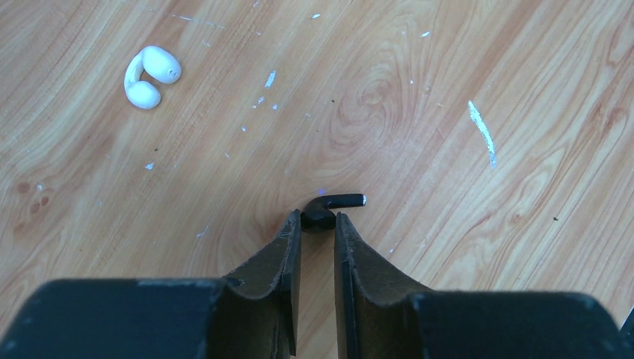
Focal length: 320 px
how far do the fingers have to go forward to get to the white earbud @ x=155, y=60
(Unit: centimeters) about 4.9 centimetres
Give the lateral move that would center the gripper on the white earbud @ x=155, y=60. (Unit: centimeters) left: 7.2 centimetres
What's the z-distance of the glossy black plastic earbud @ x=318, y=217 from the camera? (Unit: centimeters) about 14.6 centimetres
